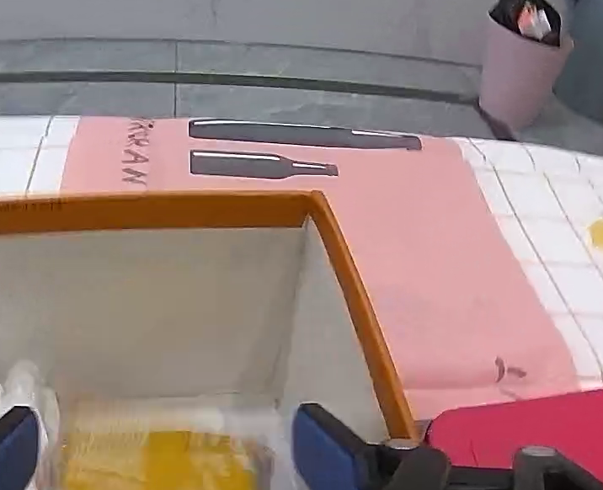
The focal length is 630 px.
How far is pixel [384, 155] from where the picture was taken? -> The distance between the lens and pixel [384, 155] is 45.5 centimeters.
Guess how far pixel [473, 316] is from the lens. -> Pixel [473, 316] lies at roughly 34.5 centimeters from the camera.
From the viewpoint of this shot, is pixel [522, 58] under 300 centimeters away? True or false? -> True
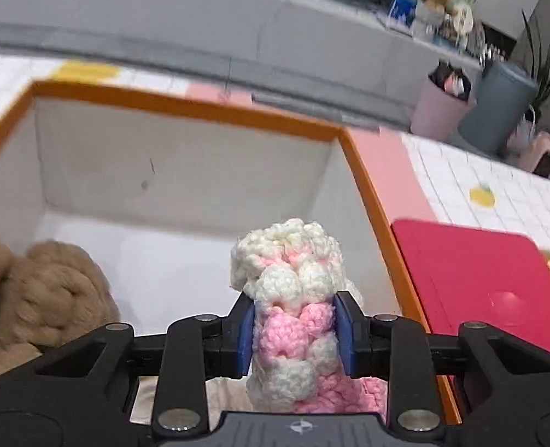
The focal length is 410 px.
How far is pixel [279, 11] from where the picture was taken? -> The distance between the lens and pixel [279, 11] is 143.4 centimeters.
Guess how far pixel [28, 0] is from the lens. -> Pixel [28, 0] lies at roughly 128.6 centimeters from the camera.
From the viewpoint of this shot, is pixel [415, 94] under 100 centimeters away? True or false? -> False
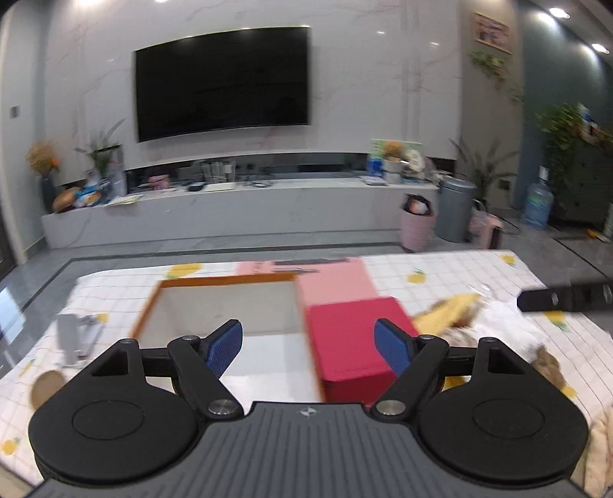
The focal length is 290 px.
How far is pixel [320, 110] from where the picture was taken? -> The distance between the lens and pixel [320, 110] is 173.8 centimeters.
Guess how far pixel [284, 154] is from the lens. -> Pixel [284, 154] lies at roughly 186.4 centimeters from the camera.
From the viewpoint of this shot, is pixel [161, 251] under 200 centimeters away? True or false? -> True
